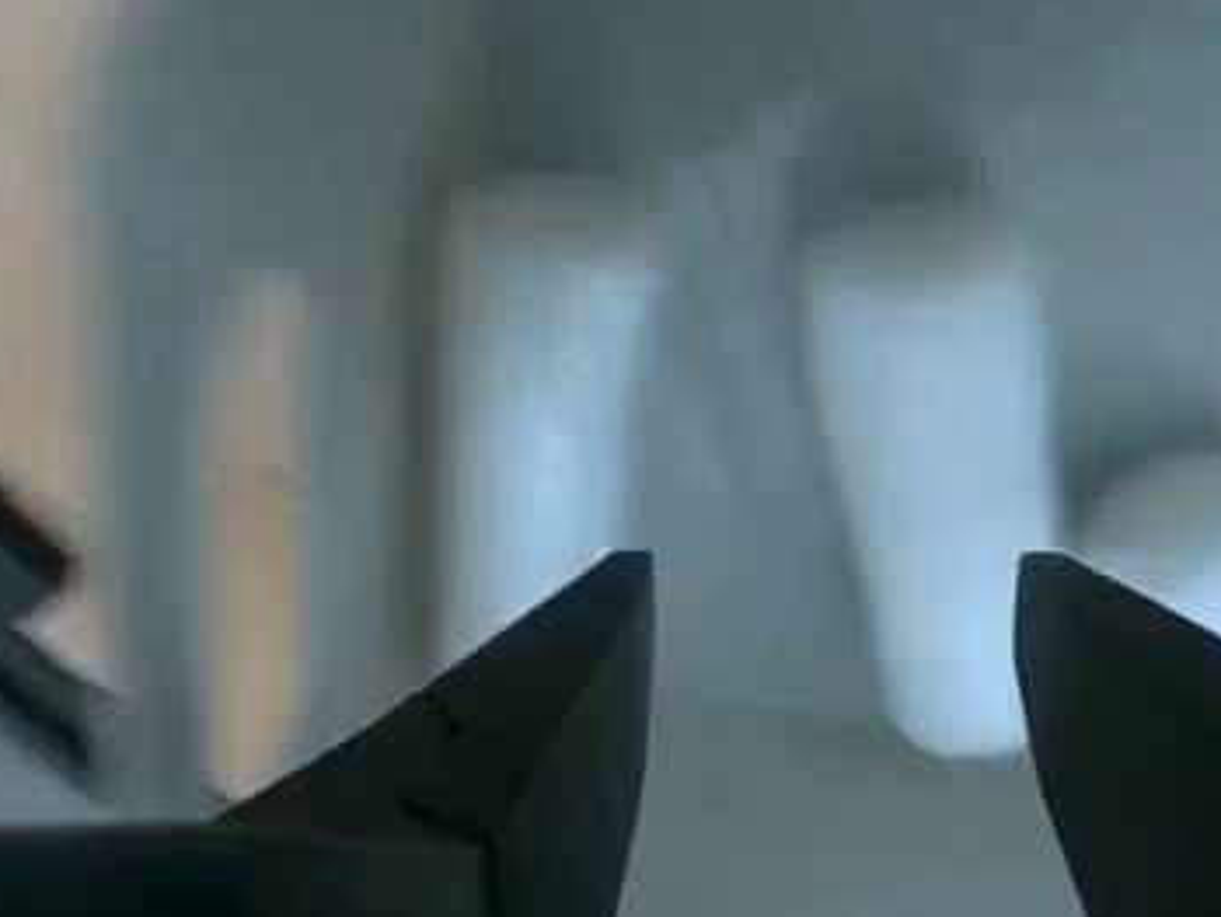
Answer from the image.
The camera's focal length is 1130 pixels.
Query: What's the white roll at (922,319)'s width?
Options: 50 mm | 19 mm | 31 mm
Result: 31 mm
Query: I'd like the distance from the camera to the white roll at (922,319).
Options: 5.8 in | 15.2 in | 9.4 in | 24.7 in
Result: 5.8 in
